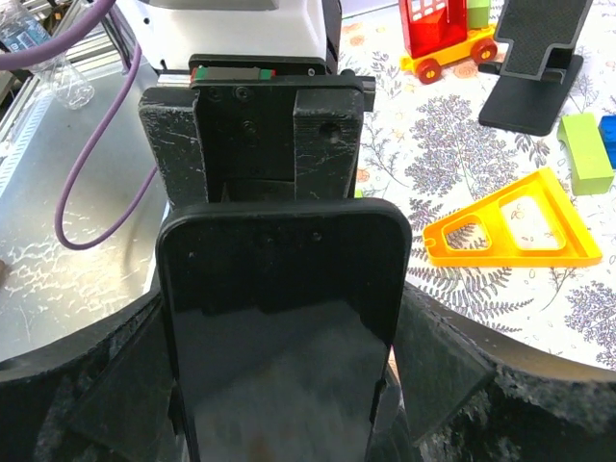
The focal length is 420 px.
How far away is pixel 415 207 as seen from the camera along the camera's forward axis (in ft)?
1.371

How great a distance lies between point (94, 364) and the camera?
0.249ft

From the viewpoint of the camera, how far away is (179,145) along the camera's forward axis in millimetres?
145

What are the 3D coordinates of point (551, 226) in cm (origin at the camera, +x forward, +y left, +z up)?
(36.4, -20.8, 0.4)

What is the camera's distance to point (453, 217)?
383 millimetres

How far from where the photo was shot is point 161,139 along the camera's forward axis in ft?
0.470

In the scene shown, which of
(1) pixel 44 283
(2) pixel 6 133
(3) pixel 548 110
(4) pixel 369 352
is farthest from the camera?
(2) pixel 6 133

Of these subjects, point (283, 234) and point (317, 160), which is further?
point (317, 160)

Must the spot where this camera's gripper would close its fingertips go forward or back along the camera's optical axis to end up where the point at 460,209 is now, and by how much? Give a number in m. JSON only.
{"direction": "forward", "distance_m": 0.233}

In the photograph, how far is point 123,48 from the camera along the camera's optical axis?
736 mm

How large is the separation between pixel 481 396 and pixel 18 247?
0.655 meters

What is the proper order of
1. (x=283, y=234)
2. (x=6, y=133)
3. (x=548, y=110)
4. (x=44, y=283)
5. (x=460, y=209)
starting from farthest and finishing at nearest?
(x=6, y=133) → (x=44, y=283) → (x=548, y=110) → (x=460, y=209) → (x=283, y=234)

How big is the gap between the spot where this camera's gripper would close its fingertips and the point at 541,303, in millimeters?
271

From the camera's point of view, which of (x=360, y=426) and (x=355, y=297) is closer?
(x=355, y=297)

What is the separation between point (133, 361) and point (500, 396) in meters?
0.077

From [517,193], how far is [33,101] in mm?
873

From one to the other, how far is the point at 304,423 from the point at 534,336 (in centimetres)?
25.6

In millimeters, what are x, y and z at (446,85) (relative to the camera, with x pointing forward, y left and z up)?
(495, -161, 171)

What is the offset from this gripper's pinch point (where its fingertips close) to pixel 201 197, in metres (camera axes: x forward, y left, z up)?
(0.008, 0.033, 0.033)

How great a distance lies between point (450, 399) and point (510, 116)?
1.362 ft

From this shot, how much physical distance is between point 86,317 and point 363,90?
0.440 metres

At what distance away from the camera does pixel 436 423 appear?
100mm

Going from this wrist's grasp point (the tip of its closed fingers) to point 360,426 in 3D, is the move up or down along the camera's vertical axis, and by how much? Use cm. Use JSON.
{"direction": "down", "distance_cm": 4.7}

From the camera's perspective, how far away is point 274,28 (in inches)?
5.40

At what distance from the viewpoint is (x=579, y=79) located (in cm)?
44.5

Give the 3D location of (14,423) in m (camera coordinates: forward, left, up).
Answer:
(0.054, 0.040, -0.026)

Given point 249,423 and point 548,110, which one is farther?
point 548,110
